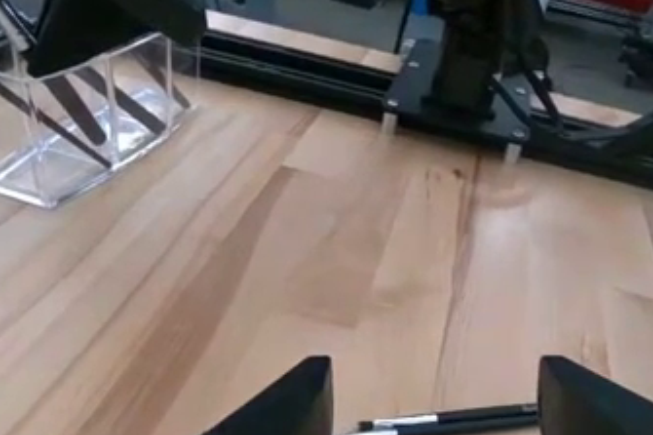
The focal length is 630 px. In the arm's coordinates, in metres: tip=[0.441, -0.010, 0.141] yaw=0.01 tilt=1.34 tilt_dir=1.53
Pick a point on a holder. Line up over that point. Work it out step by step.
Holder: at (106, 108)
Where the gripper would land: below the picture
Error right in the picture ≈ -0.176 m
Error up in the picture ≈ 0.322 m
Picture right, in the arm's axes = (cos(yaw), sin(yaw)) = (cos(0.01), sin(0.01)) = (1.000, 0.010)
Picture up, in the arm's axes = (-sin(yaw), cos(yaw)) = (-0.010, 1.000)
Move = error right * picture right + error up * picture up = -0.176 * (1.000, 0.010) + 0.322 * (-0.010, 1.000) = (-0.179, 0.320) m
Goal = tip + move = (0.441, -0.010) + (-0.179, 0.320) = (0.262, 0.310) m
Distance to move = sqrt((-0.179)^2 + 0.320^2) = 0.367 m
Already lined up (within 0.02 m)? 0.367 >= 0.02, so no
